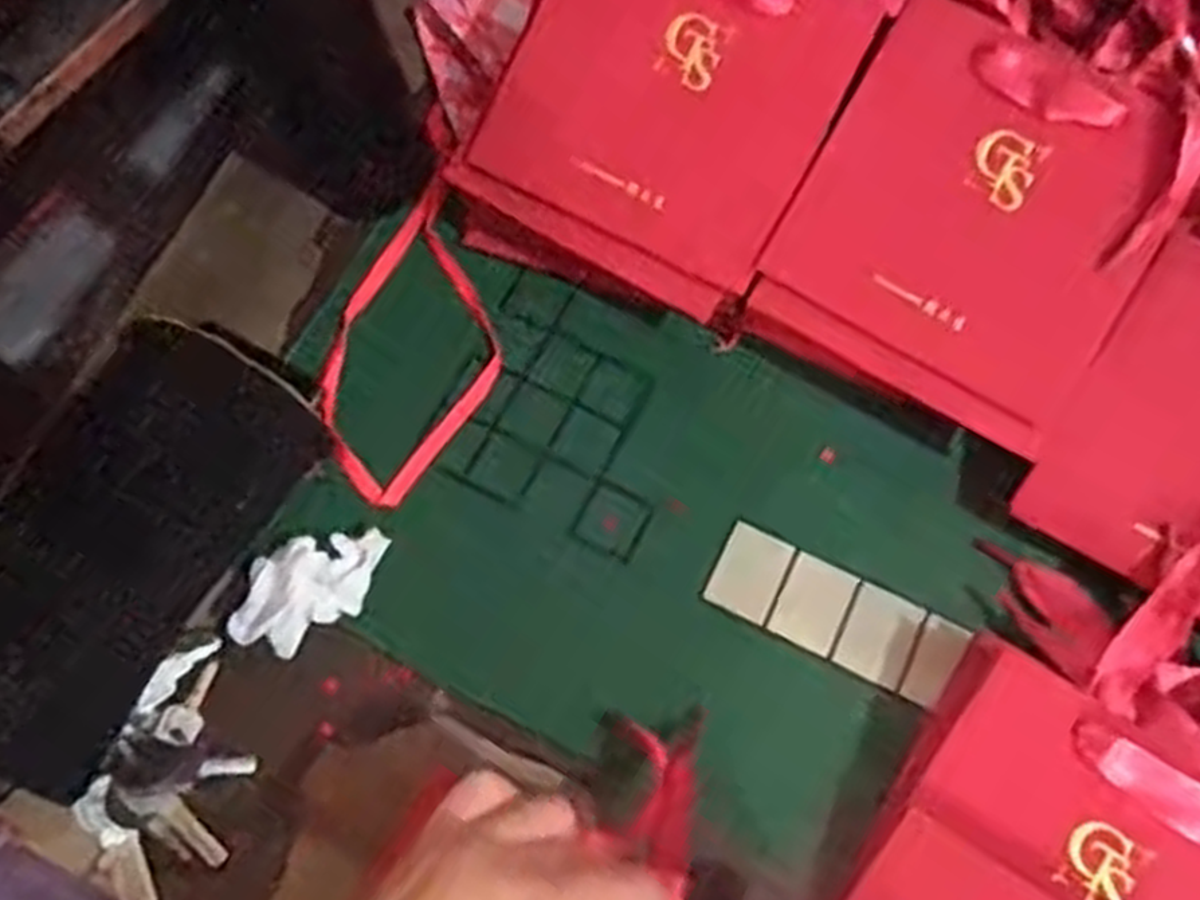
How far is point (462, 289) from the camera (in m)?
0.51
